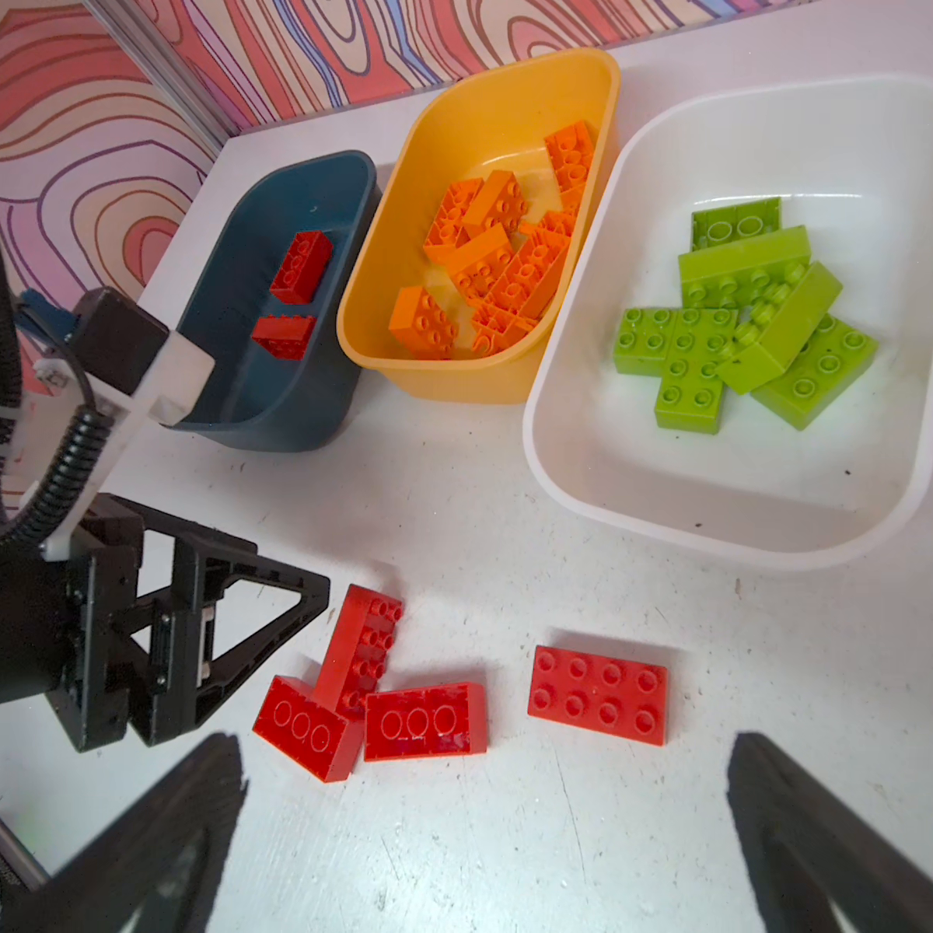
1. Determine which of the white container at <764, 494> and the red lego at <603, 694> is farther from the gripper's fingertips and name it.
The white container
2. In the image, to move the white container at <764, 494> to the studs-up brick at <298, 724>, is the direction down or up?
Down
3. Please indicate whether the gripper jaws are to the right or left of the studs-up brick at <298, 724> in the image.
Right
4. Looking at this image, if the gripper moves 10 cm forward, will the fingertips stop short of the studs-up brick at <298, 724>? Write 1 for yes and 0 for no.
1
